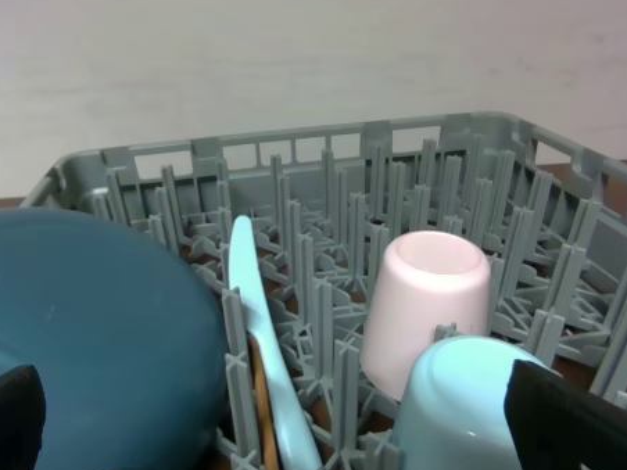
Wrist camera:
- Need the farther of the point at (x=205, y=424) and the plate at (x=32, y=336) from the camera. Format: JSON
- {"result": "point at (x=205, y=424)"}
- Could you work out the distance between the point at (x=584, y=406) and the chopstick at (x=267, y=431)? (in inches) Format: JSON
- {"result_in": 7.9}
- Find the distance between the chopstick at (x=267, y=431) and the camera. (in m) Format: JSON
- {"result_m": 0.245}
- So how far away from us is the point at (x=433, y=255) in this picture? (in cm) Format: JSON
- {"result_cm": 25.4}
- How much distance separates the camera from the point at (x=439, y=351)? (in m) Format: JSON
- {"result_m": 0.192}
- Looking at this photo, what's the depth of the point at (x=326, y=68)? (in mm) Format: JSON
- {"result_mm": 557}
